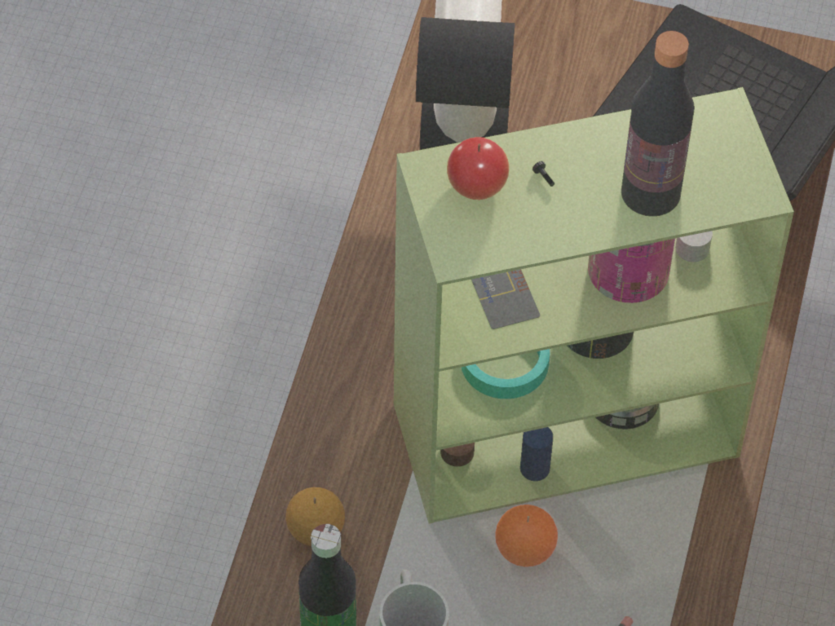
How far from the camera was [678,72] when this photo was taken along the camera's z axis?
2.51m

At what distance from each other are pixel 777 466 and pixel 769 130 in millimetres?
669

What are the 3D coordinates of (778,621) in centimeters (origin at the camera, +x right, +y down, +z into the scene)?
(49.3, 42.2, 367.7)

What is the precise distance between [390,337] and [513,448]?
210 mm

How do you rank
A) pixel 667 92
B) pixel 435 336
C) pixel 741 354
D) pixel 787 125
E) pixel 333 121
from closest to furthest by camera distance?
pixel 667 92, pixel 435 336, pixel 741 354, pixel 787 125, pixel 333 121

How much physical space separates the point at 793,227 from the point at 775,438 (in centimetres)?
65.6

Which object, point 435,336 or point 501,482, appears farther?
point 501,482

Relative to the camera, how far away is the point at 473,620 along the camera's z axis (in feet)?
9.66

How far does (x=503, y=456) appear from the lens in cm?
305.7

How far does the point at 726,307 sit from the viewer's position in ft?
9.18

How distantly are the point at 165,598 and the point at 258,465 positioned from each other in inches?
9.64

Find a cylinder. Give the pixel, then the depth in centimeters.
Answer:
(694, 246), 280.8 centimeters

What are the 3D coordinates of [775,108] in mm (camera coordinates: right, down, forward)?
(445, -254, 3339)

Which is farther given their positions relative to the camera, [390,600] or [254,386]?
[254,386]

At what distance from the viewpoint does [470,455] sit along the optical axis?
303.9 cm

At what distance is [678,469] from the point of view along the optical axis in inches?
120.28

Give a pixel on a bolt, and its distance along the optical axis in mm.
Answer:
[541,170], 2688 mm

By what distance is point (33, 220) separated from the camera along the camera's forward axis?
13.248ft

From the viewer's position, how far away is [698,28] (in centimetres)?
341.0
